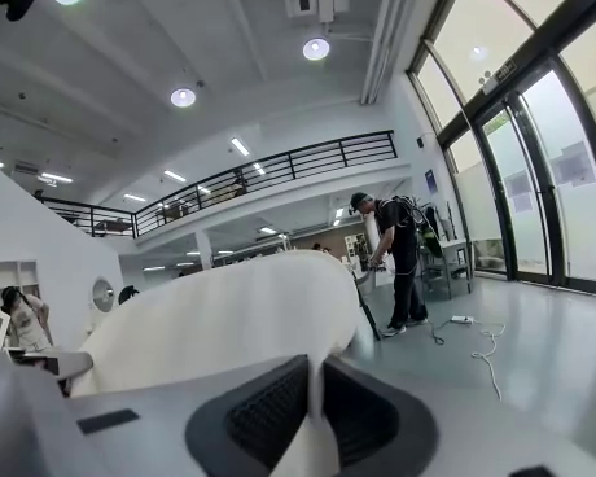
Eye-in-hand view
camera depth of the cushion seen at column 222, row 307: 0.6 feet.
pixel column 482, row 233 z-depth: 8.1 feet.
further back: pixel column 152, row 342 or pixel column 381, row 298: Pixel column 381, row 298.
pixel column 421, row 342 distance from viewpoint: 4.6 feet.
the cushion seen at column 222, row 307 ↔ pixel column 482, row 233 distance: 12.7 feet.
